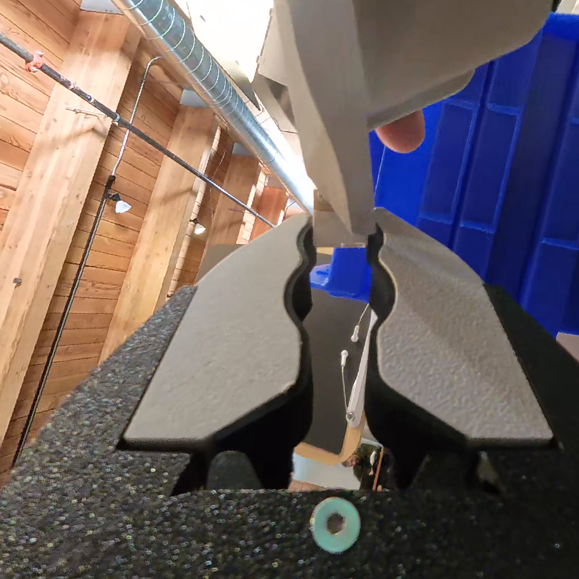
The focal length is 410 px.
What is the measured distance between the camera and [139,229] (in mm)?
3947

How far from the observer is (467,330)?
0.262 feet

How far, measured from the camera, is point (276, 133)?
4612 mm

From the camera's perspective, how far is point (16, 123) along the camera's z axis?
2629mm

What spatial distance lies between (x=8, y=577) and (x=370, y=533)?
0.043m

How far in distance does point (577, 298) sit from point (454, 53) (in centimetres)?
23.3

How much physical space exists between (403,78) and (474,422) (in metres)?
0.071

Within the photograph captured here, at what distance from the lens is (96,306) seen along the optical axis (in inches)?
147.08

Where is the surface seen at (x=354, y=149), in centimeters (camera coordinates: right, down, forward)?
(1.5, -3.2, 8.9)

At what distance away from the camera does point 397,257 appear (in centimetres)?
10.0

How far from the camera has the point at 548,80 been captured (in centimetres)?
22.8

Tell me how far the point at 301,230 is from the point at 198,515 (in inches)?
2.94

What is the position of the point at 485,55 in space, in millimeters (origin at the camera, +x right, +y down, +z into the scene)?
(43, -52, 80)

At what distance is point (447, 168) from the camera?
0.813ft

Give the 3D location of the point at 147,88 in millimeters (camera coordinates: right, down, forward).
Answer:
(-1200, -1750, 3531)

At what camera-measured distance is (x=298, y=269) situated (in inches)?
3.95
